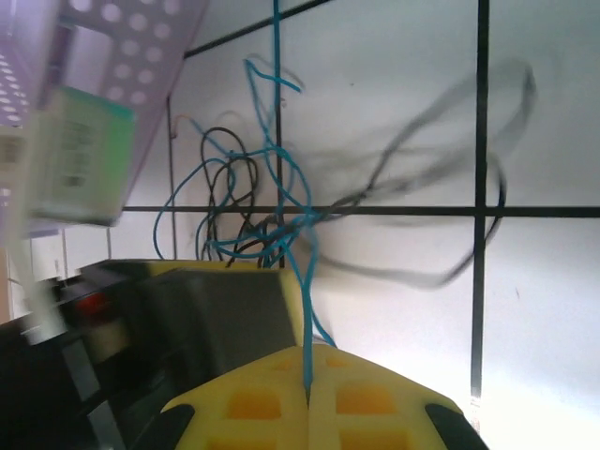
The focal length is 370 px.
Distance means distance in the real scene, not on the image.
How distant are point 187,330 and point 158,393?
22 millimetres

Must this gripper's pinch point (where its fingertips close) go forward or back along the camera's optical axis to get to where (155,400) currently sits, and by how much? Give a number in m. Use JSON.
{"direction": "forward", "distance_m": 0.023}

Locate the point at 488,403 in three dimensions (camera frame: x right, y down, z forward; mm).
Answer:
(74, 68, 143)

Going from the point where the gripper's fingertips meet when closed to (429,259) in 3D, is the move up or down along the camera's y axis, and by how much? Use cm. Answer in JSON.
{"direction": "up", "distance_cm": 2.2}

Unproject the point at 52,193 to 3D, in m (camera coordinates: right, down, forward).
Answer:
(-0.078, -0.011, 0.115)

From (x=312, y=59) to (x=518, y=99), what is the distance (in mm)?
95

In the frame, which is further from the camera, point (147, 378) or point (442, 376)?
point (442, 376)

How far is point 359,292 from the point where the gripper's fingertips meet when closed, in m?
0.086

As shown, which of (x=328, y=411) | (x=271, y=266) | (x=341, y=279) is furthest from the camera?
(x=271, y=266)

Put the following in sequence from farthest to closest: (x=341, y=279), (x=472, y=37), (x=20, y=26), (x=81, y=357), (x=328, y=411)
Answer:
(x=20, y=26), (x=341, y=279), (x=472, y=37), (x=81, y=357), (x=328, y=411)

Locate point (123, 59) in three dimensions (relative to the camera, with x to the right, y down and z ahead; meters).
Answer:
(-0.101, -0.097, 0.210)

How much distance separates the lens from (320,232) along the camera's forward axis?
0.186 m

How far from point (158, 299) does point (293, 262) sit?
8.6 cm

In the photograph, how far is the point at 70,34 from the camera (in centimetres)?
17.8

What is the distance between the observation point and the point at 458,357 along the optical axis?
149 millimetres

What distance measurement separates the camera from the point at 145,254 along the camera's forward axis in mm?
288

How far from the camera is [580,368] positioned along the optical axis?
0.409ft

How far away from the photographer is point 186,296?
11.8 cm

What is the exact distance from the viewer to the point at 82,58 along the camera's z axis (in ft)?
0.629

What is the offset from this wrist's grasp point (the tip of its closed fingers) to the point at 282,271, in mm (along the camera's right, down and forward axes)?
(-9, -18, 54)

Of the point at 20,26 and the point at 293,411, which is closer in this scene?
the point at 293,411

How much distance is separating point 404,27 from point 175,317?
0.143m

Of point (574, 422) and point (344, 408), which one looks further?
point (574, 422)

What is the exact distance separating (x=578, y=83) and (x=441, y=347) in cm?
10.7

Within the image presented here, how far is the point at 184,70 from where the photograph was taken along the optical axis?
241 mm

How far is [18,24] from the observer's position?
402 mm

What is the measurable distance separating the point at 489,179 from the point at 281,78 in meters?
0.115
